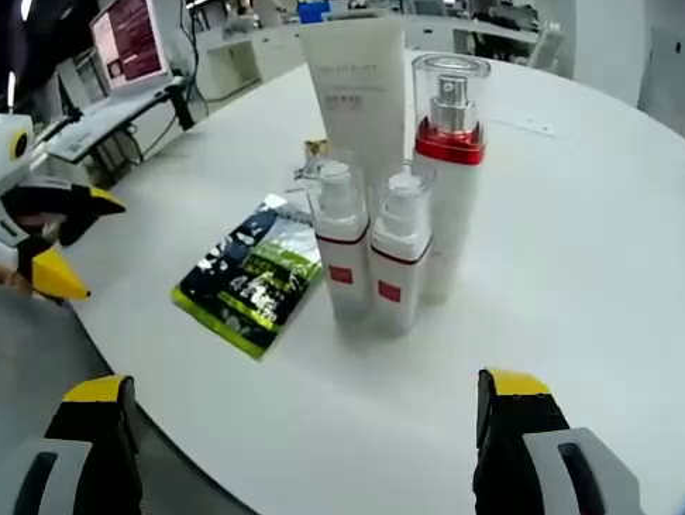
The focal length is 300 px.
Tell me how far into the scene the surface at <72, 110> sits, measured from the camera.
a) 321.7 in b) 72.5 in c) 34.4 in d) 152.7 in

c

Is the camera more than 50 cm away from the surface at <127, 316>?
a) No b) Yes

a

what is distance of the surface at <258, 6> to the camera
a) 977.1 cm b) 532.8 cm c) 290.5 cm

c

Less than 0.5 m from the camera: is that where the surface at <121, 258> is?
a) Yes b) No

a

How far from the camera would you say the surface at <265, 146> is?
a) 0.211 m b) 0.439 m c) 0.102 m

b

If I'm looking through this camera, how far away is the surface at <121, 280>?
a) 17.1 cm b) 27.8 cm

b

